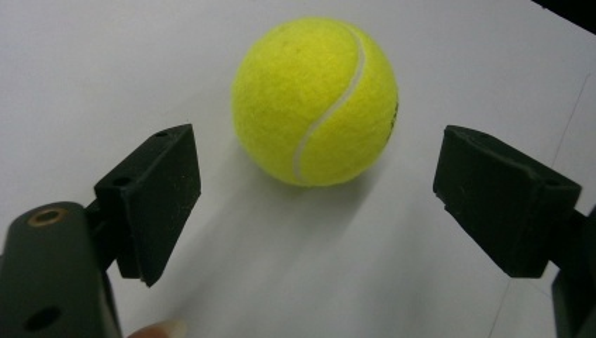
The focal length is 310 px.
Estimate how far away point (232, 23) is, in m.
0.187
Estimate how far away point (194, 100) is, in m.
0.155
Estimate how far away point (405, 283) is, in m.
0.130
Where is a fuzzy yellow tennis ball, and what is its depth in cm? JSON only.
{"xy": [315, 102], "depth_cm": 9.5}
